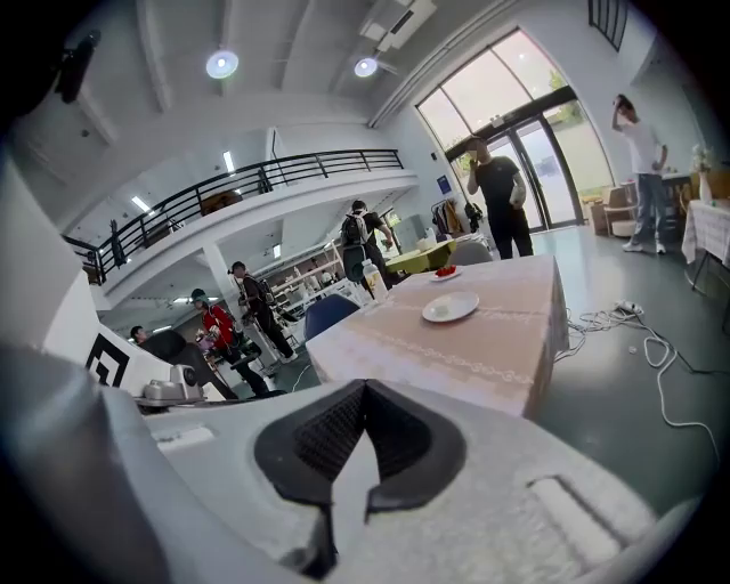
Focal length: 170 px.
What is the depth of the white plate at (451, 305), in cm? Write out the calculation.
True size ~ 15.0 cm
Opposite edges: (423, 316), (478, 298)
Size in pixels = sqrt((478 - 423)**2 + (316 - 298)**2) = 58 px
Depth = focal length * true size / size in pixels = 170 * 15.0 / 58 = 44.0 cm
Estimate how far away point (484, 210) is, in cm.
343.3
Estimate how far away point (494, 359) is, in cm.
21.3
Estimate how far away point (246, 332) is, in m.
2.459
